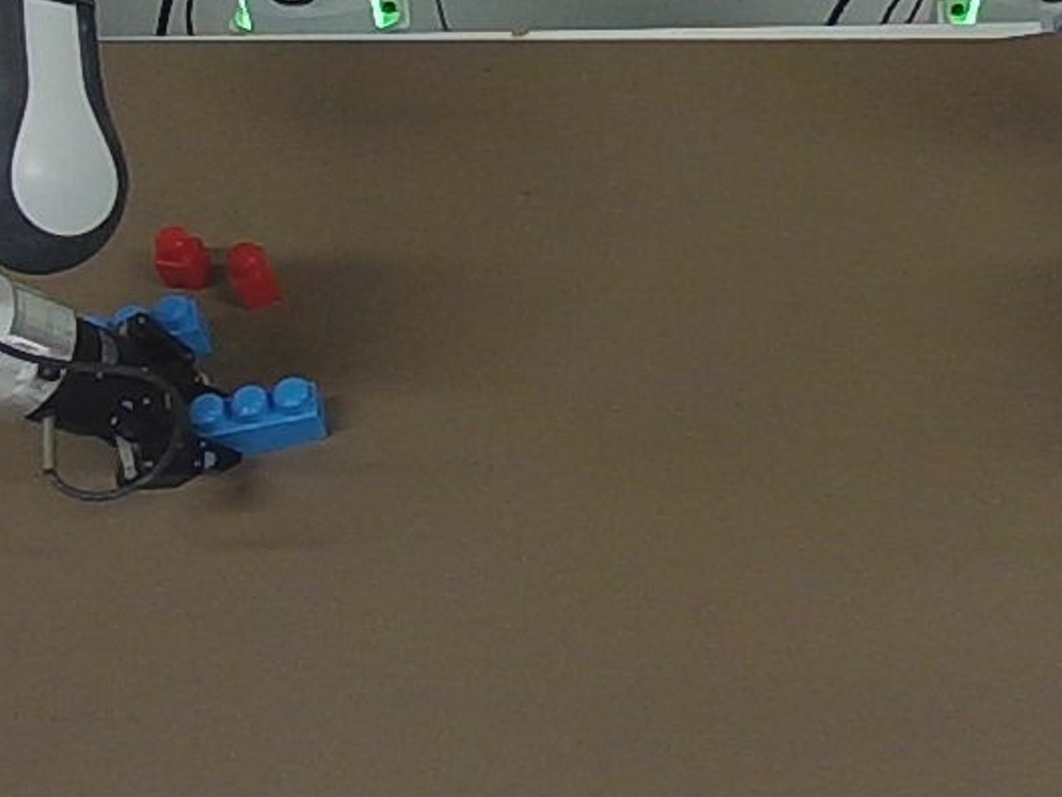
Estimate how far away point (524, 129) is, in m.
1.173
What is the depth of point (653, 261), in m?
1.082
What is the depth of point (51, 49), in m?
0.696
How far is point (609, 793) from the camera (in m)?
0.826
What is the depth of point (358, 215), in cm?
110.5
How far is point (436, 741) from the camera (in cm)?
84.2
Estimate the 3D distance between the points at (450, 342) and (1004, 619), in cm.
49.0
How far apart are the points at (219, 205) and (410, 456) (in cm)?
32.1
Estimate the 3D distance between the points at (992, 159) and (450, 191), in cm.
50.6
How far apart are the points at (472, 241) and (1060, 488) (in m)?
0.537
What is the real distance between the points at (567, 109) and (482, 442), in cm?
36.4
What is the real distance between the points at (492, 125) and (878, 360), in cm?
43.1
